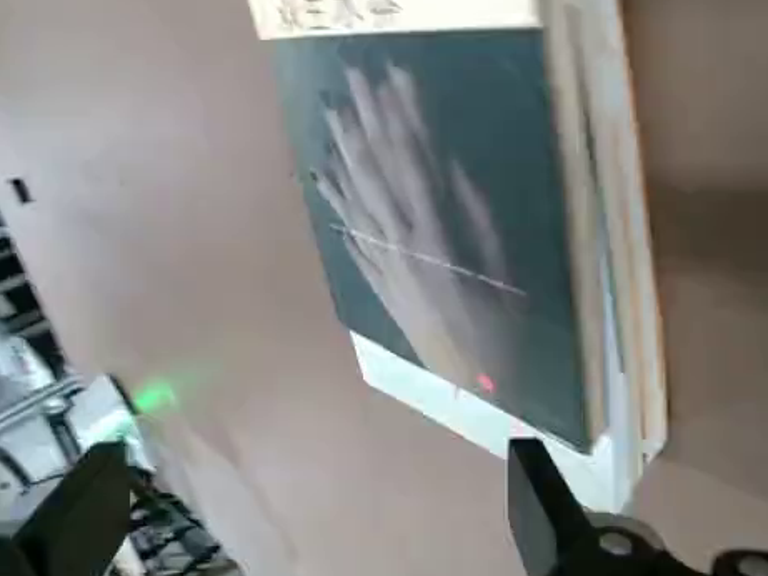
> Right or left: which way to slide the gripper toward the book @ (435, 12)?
Right
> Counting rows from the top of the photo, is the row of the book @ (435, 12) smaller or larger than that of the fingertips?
Smaller
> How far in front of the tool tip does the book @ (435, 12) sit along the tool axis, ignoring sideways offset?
Approximately 0.07 metres
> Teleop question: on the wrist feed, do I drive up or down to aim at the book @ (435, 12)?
Up
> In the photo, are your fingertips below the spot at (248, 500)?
No
